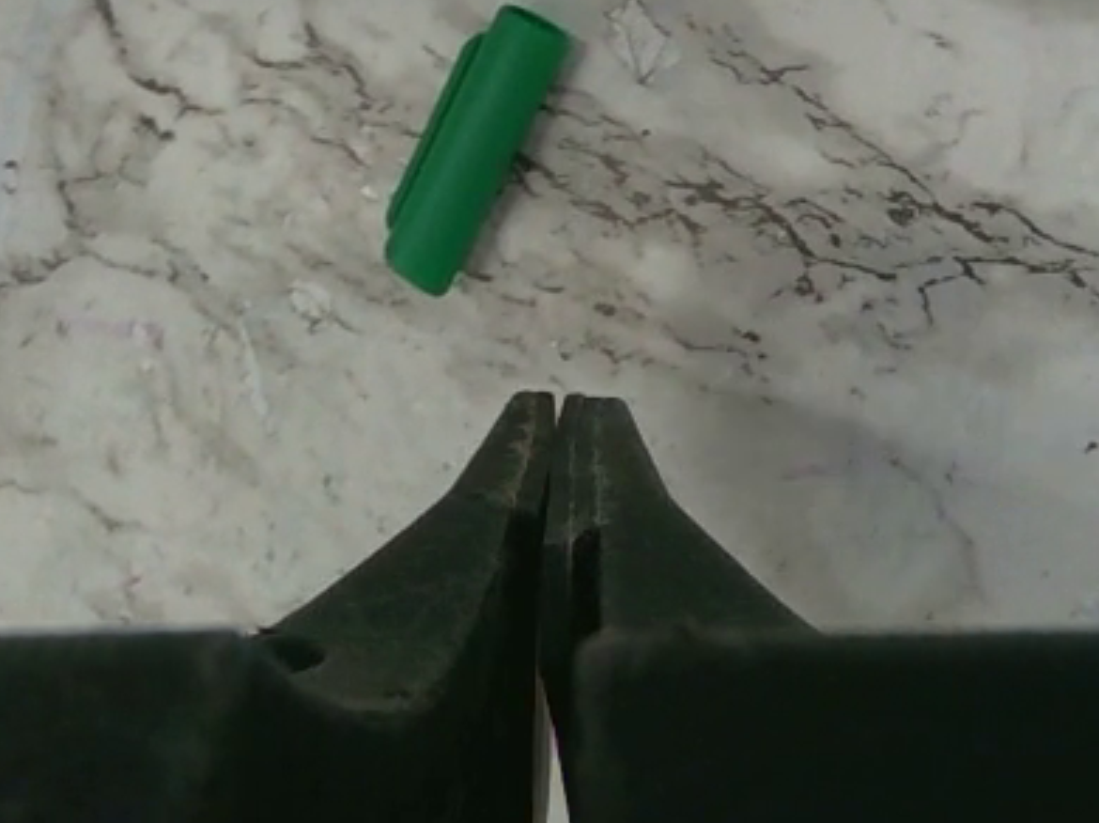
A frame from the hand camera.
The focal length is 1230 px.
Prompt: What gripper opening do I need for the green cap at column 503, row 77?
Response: 13 millimeters

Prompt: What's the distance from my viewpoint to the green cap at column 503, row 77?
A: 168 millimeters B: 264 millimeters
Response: A: 168 millimeters

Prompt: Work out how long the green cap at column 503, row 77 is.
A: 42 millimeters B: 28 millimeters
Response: A: 42 millimeters

